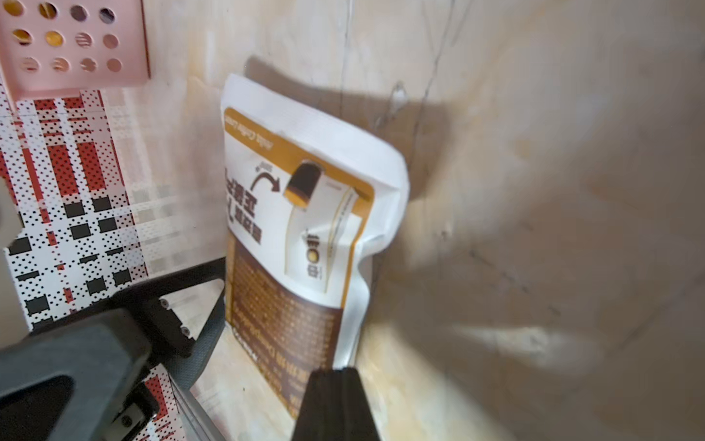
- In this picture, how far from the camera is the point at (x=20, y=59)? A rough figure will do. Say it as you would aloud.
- Seven inches.
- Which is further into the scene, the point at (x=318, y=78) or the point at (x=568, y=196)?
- The point at (x=318, y=78).
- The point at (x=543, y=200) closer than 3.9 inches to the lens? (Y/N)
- Y.
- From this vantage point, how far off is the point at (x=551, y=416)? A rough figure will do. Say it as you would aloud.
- Three inches.
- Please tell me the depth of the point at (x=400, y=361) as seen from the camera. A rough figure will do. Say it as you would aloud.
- Four inches.
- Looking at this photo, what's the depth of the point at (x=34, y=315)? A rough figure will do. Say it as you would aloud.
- Seventeen inches.
